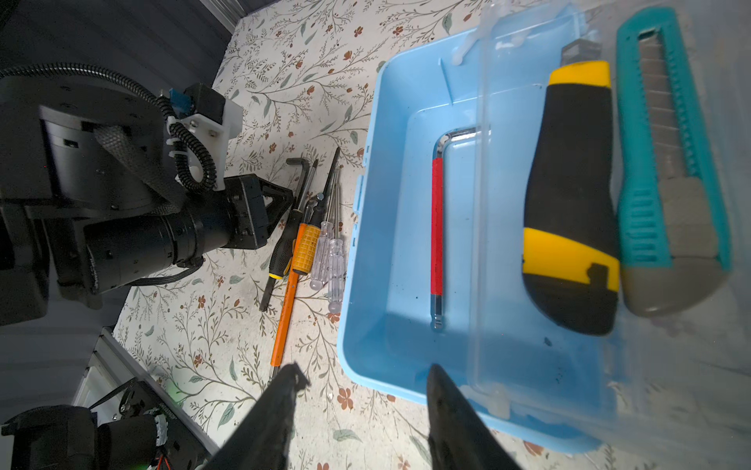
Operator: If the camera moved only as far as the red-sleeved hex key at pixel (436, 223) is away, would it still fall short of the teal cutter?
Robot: No.
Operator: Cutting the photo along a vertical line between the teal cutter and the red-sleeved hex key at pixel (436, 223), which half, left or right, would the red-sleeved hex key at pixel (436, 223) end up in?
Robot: Left.
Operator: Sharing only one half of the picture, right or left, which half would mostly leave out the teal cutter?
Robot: Left.
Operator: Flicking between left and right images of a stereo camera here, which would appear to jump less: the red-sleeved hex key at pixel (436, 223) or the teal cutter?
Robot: The red-sleeved hex key.
